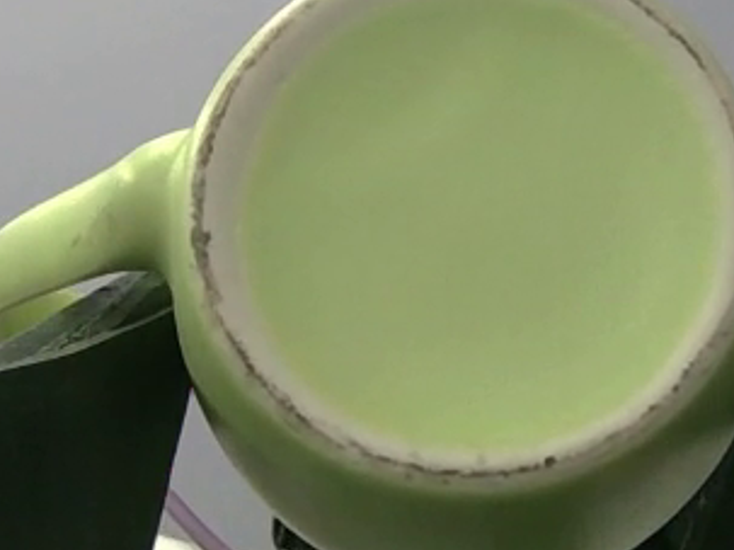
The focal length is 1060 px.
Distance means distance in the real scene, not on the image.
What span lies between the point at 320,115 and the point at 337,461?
0.111ft

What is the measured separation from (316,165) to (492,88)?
0.064 ft

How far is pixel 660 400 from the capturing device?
9.7 centimetres

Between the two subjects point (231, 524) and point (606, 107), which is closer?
point (606, 107)

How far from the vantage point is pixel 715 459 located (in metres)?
0.11

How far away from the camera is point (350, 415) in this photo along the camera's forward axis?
99 millimetres

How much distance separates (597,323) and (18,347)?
62 millimetres

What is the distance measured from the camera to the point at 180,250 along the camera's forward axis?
0.355 feet

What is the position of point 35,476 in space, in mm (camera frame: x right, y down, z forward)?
(-30, 18, 104)

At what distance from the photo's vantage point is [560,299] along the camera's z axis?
0.329ft

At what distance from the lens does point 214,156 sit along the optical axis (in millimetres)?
106

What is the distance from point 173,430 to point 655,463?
6.9 cm

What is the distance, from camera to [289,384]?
3.94 inches

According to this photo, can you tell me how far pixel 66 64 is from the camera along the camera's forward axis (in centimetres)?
69.7

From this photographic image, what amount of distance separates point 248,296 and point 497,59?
35 mm

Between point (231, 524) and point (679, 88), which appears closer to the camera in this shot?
point (679, 88)

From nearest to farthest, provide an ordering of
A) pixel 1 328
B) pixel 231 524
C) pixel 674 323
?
pixel 674 323 → pixel 1 328 → pixel 231 524

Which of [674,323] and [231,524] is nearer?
[674,323]

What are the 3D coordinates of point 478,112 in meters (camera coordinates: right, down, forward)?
(0.011, -0.016, 0.105)

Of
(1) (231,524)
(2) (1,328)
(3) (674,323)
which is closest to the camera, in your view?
(3) (674,323)

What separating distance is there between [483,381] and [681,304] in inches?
0.81

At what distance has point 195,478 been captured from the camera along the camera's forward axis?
733 mm

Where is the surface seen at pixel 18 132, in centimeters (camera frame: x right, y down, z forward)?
(-22.1, -9.3, 70.0)
